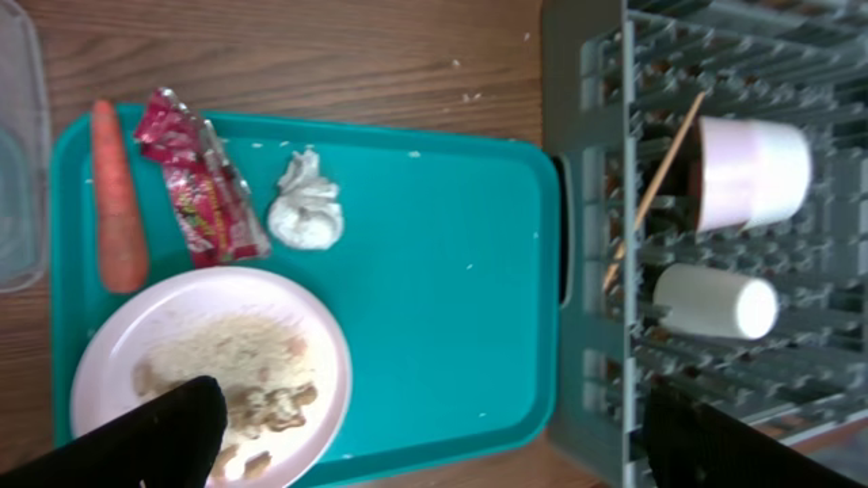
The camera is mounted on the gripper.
**Question:** What direction, left or right, puts the gripper in line with the carrot near (x=122, y=248)?
**Answer:** Left

**Question:** Tell me the gap between the fingertips and the red wrapper near (x=176, y=136).
**Answer:** About 274 millimetres

**Question:** The carrot near (x=122, y=248): how far in front of the fingers, along the direction the hand points?
**Answer:** About 188 millimetres

